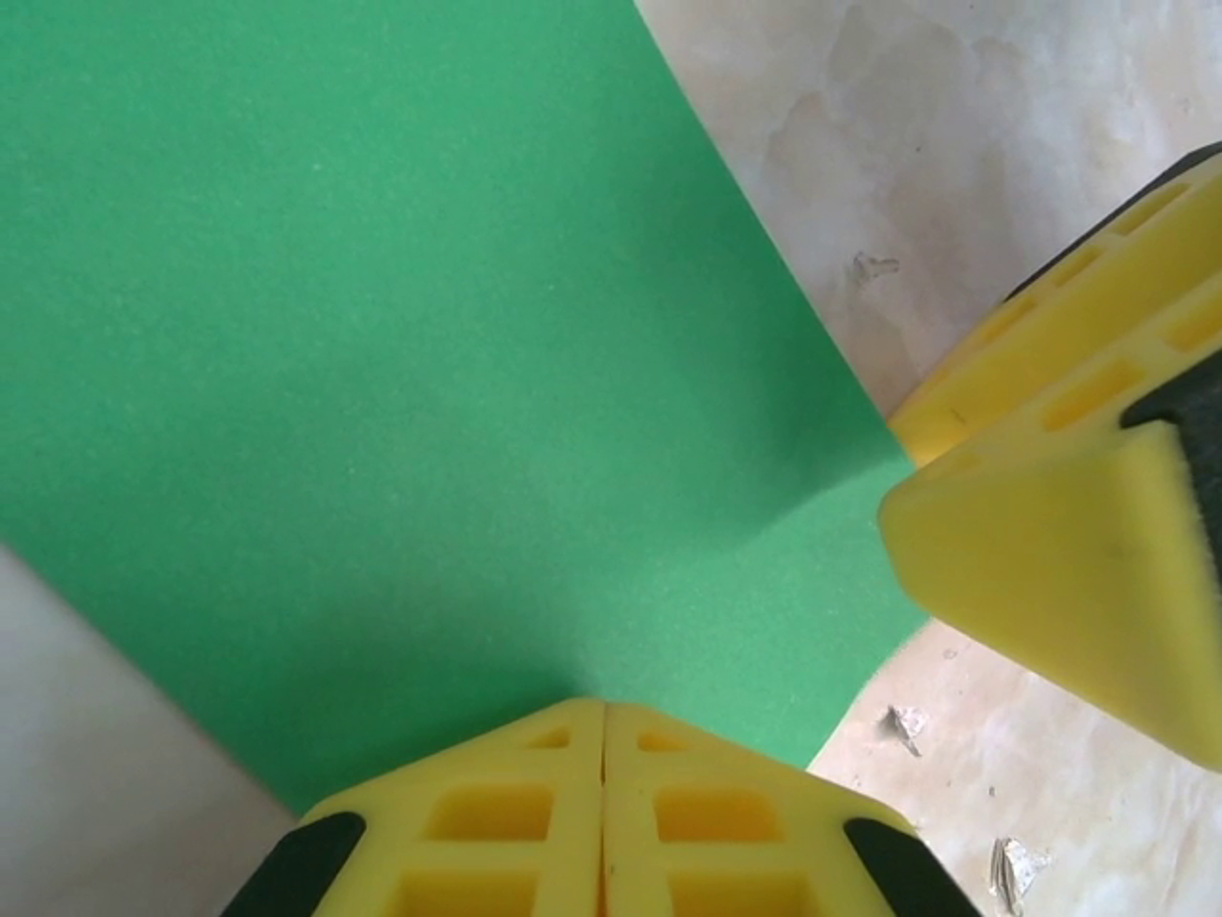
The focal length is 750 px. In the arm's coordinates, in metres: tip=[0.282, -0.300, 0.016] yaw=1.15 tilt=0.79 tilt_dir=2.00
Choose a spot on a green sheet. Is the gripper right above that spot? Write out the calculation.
Green sheet: pixel (434, 415)
Going straight down, the gripper lands at: (589, 733)
Error right in the image ≈ -0.022 m
Error up in the image ≈ 0.039 m
Image right, in the arm's axes = (cos(yaw), sin(yaw)) = (cos(1.15), sin(1.15)) = (0.408, 0.913)
Image up, in the arm's axes = (-sin(yaw), cos(yaw)) = (-0.913, 0.408)
Move = error right × image right + error up × image up = -0.022 × (0.408, 0.913) + 0.039 × (-0.913, 0.408) = (-0.045, -0.004) m
Goal = tip + move = (0.282, -0.300) + (-0.045, -0.004) = (0.237, -0.304) m
Length of the move = √((-0.045)² + (-0.004)²) = 0.045 m
Lined up (within 0.02 m)? 0.045 ≥ 0.02, so no
